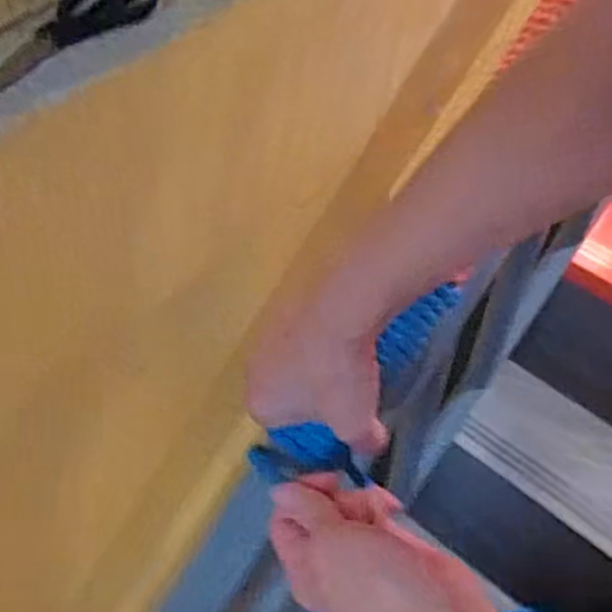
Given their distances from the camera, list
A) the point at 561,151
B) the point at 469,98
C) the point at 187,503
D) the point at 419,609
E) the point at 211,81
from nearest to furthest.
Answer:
the point at 561,151 < the point at 419,609 < the point at 211,81 < the point at 469,98 < the point at 187,503

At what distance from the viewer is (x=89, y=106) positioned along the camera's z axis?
1.571 feet

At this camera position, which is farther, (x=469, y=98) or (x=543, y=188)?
(x=469, y=98)

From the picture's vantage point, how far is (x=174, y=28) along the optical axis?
50.7cm

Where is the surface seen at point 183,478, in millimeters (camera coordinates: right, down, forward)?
(-162, 230, 930)

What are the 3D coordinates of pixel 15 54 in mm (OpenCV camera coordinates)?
(-203, -176, 488)

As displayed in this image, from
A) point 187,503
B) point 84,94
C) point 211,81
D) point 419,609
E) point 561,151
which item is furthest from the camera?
point 187,503

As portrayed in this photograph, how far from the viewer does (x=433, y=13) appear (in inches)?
29.00

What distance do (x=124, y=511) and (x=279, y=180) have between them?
501mm

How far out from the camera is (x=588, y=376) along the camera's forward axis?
3.556 ft

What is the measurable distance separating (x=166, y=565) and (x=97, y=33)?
2.422 ft

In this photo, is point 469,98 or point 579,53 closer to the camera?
point 579,53

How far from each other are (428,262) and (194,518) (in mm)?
733

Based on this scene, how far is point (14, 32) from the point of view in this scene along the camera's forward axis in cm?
50.2

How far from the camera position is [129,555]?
0.958 metres

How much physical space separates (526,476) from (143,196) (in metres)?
0.696

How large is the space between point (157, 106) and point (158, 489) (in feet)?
1.827

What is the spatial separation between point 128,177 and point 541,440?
28.93 inches

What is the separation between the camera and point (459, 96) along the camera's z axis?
2.791 ft

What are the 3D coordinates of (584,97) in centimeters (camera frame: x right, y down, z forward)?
(10.9, -8.2, 26.6)

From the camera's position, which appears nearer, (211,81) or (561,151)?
(561,151)

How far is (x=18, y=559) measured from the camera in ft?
2.965

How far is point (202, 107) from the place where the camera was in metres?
0.572
